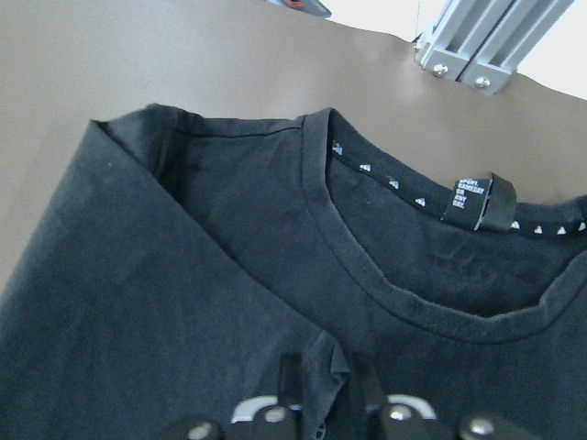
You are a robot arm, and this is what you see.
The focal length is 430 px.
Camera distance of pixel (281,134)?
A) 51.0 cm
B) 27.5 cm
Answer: B)
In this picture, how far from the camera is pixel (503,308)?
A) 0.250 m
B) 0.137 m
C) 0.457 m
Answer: A)
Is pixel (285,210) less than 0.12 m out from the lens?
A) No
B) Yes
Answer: A)
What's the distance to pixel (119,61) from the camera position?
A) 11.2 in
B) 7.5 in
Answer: A)
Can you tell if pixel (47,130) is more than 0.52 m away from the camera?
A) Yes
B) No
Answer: B)
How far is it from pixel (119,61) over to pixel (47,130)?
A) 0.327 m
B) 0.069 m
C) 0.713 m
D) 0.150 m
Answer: B)
